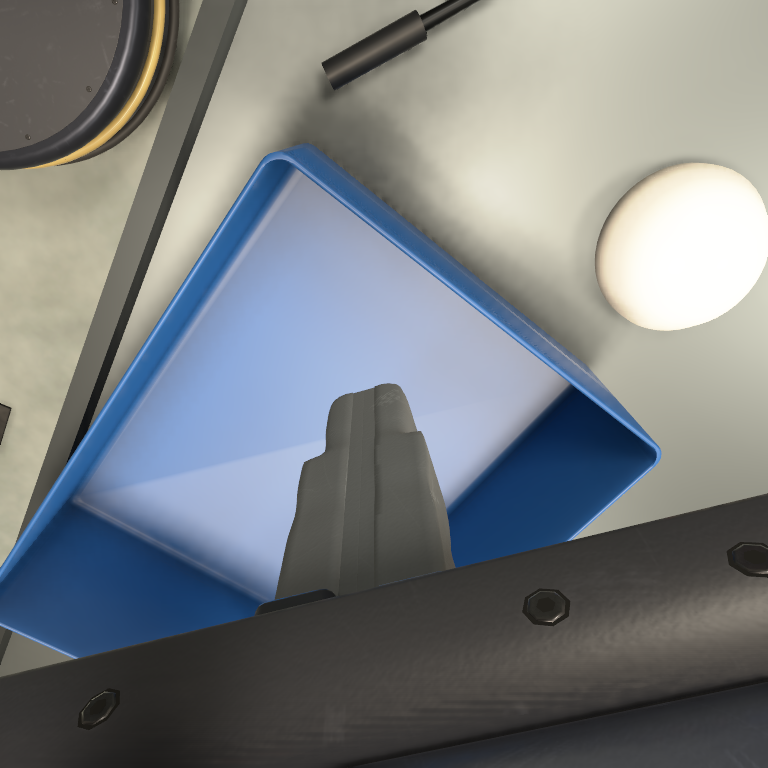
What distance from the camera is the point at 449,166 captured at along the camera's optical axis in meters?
0.361

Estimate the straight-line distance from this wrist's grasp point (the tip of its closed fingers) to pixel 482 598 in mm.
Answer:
96

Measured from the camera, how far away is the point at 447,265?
1.041 feet

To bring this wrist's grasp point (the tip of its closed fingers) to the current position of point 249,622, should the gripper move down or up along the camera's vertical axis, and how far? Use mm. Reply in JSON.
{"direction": "down", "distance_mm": 19}

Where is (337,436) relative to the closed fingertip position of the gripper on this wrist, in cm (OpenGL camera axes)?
(-0.8, -0.2, 2.4)

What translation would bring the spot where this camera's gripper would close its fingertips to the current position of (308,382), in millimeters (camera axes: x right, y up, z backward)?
(-53, 11, -263)

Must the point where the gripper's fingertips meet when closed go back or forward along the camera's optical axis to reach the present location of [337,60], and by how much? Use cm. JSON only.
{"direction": "forward", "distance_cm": 16.7}

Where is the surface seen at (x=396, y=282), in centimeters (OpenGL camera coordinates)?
(0.9, 7.0, -38.9)

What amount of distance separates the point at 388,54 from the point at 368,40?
13mm

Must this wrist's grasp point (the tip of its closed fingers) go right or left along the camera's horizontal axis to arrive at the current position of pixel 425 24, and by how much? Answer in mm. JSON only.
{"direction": "right", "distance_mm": 26}

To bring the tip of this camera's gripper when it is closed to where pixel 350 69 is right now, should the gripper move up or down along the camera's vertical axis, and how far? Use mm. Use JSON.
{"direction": "up", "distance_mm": 190}

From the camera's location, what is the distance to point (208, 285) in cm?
37.4

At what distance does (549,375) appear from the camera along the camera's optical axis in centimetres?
42.0

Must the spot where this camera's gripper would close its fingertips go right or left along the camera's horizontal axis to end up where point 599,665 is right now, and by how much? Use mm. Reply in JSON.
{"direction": "right", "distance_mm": 22}

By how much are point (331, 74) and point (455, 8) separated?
0.077m

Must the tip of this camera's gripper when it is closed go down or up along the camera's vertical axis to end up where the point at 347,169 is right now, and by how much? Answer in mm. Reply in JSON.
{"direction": "up", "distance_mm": 146}

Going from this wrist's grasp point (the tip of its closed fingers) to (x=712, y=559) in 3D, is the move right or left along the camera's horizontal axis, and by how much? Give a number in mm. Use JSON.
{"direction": "right", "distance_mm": 35}

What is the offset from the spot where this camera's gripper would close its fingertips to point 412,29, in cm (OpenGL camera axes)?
(1.8, 20.7, -16.0)

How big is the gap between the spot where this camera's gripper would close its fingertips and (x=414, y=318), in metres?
0.251
